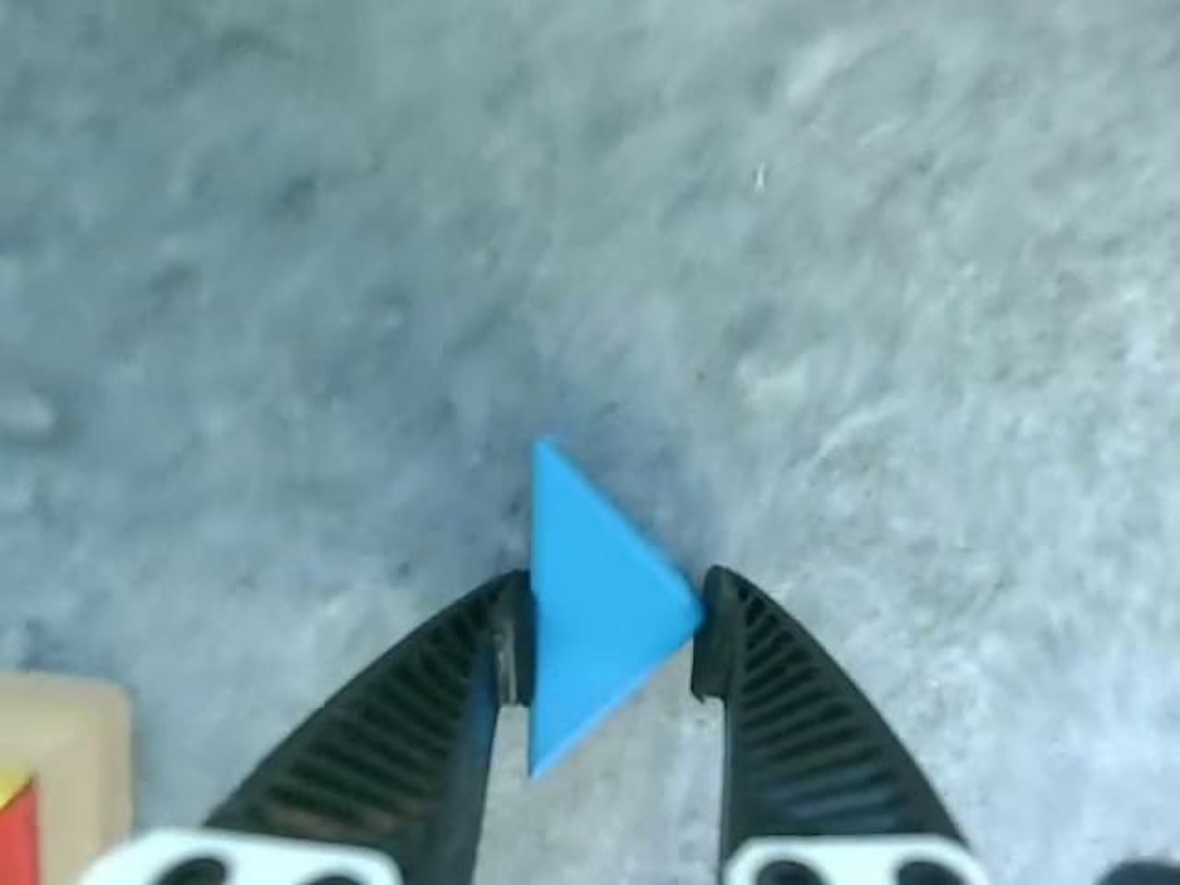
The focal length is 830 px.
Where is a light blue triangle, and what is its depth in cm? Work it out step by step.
Location: (594, 618)
Edges: (533, 607), (700, 609)
Apparent span = sqrt((700 - 533)**2 + (609 - 607)**2) = 167 px
Physical span ~ 2.4 cm
Depth = focal length * physical span / apparent span = 830 * 2.4 / 167 = 11.9 cm
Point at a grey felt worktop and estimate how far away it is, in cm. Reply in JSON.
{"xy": [885, 277], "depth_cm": 13.1}
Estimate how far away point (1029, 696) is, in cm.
14.3
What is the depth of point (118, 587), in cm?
14.1
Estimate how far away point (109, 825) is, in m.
0.137
